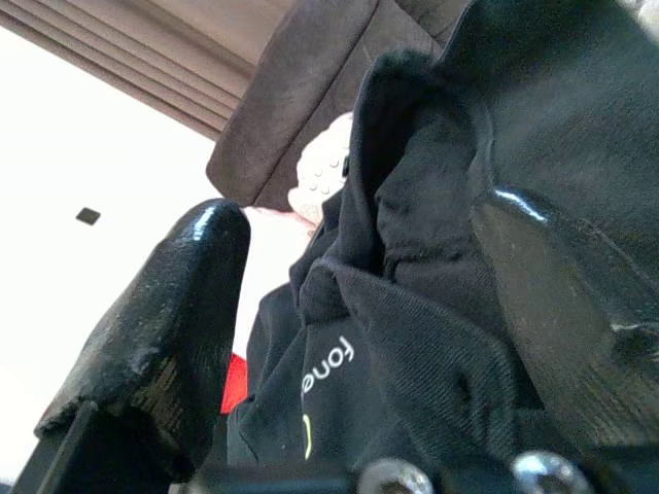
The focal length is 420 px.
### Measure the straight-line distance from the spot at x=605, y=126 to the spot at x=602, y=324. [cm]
about 7.3cm

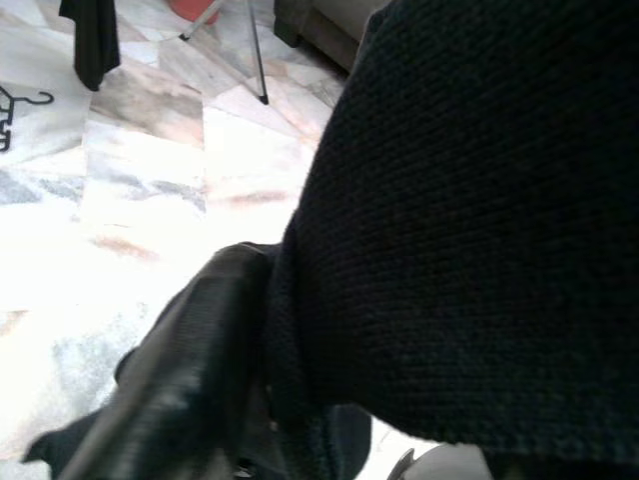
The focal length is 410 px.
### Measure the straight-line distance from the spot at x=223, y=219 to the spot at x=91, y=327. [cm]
about 39.2cm

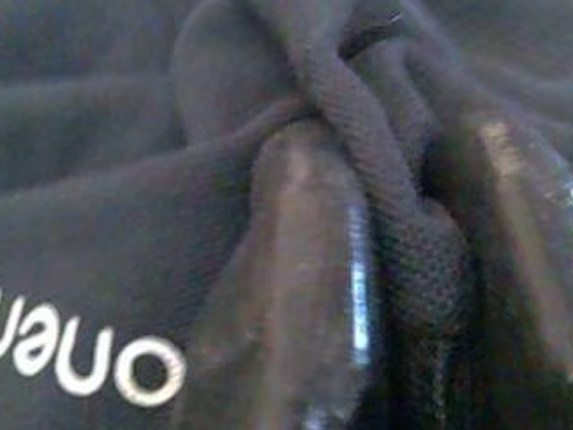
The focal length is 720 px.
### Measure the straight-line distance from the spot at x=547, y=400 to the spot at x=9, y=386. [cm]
about 7.2cm

